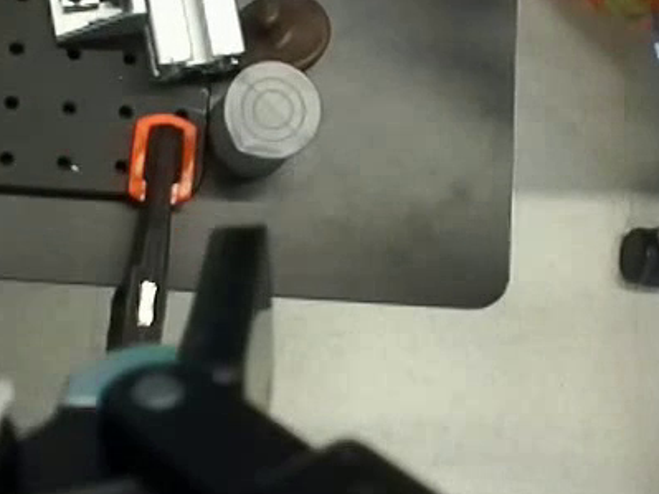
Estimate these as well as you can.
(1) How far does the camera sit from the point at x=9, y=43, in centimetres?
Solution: approx. 54 cm
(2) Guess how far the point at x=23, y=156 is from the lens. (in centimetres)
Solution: approx. 54 cm
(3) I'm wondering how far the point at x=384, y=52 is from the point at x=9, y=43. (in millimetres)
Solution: approx. 177 mm
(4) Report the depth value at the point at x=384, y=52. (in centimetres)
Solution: approx. 59 cm
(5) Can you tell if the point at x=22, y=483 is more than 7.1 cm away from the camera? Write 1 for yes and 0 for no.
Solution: 1
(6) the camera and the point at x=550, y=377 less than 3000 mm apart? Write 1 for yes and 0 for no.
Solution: 1
